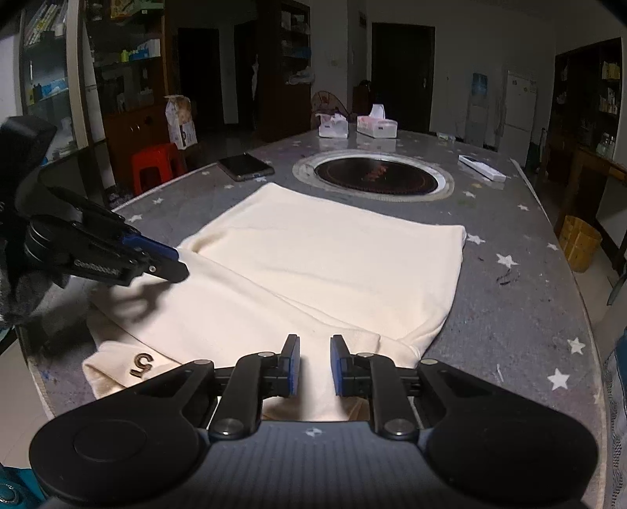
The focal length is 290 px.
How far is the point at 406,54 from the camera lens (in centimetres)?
362.1

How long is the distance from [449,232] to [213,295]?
0.853 feet

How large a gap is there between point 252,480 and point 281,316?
0.166 m

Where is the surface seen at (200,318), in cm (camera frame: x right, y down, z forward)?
(-8.5, 3.6, 20.5)

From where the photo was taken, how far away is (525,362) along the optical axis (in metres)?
0.180

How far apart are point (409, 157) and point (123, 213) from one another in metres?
0.628

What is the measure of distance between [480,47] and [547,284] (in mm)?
5015

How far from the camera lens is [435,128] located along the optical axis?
411.8 cm

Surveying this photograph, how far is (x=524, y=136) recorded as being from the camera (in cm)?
314.6

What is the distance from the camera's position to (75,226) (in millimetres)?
156

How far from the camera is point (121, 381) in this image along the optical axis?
15.1 centimetres

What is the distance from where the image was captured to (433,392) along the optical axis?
67mm

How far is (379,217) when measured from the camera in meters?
0.352

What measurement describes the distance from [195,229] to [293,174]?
23.7 cm

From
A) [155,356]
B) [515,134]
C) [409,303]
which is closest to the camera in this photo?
[155,356]

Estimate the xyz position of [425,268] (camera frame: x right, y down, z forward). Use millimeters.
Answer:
(108, -2, 267)

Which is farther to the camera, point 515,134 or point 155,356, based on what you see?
point 515,134

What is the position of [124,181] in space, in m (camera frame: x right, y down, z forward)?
(-1.395, -0.658, 1.749)

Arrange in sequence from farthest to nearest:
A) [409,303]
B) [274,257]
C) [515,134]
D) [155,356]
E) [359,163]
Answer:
[515,134]
[359,163]
[274,257]
[409,303]
[155,356]

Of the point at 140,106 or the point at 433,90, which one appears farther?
the point at 433,90

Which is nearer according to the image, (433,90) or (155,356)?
(155,356)

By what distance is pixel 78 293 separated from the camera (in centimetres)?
24.5

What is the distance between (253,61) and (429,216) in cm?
434.1
